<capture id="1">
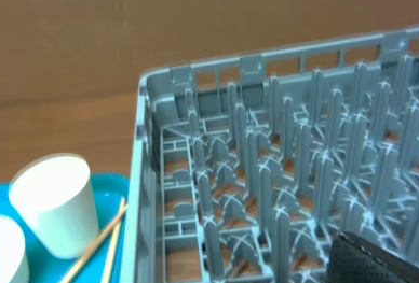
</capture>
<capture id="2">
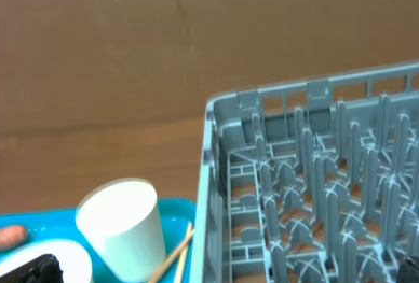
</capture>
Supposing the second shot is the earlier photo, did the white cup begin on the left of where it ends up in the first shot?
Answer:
No.
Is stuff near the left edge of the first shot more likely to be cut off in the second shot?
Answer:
No.
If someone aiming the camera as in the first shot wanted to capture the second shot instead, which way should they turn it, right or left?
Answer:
Left.
